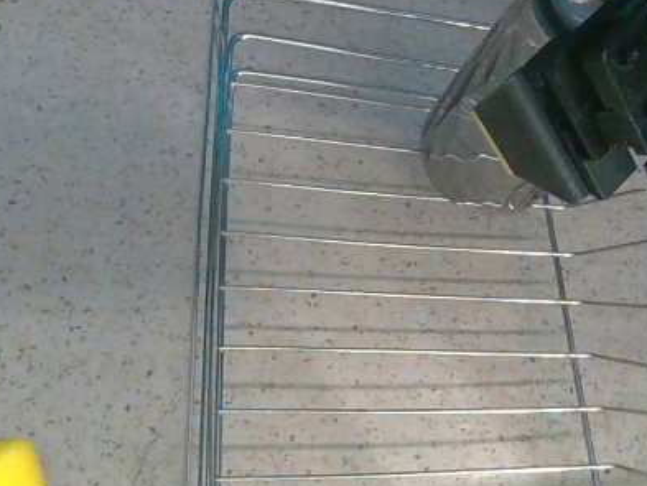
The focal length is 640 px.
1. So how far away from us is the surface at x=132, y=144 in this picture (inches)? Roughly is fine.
14 inches
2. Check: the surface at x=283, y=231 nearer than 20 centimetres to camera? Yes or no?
no
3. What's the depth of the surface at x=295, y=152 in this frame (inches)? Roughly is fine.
15 inches
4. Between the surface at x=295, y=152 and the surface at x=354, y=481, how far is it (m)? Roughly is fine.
0.19 metres
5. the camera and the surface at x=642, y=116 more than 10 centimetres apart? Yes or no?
yes
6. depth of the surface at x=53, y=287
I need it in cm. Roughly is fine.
32 centimetres
